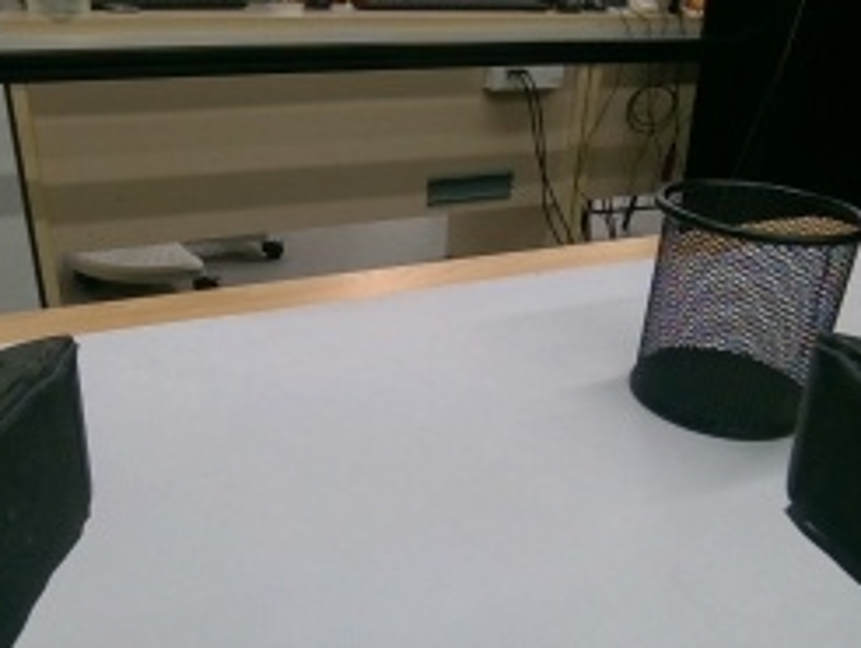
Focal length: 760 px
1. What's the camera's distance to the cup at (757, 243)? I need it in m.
0.305 m
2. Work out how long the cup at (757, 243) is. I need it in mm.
125 mm
